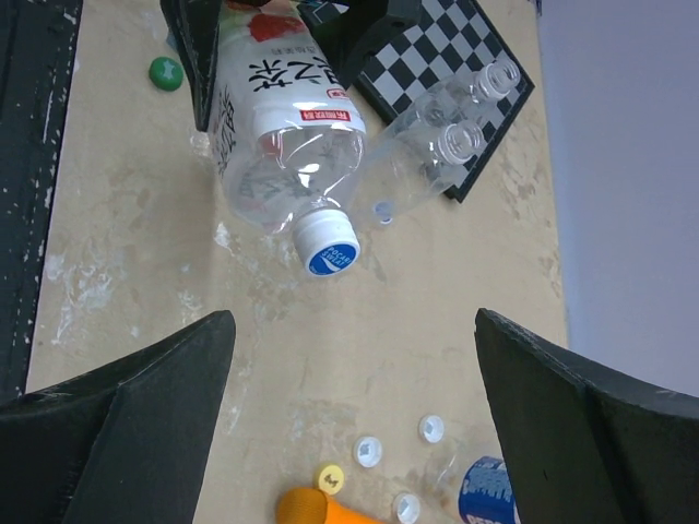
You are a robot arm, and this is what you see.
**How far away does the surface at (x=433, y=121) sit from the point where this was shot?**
42 cm

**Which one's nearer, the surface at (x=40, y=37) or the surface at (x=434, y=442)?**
the surface at (x=40, y=37)

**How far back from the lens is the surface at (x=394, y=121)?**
47 cm

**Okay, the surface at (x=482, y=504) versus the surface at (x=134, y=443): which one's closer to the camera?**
the surface at (x=134, y=443)

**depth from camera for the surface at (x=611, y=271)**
68 cm

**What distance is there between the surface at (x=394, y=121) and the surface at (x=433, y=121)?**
6 cm

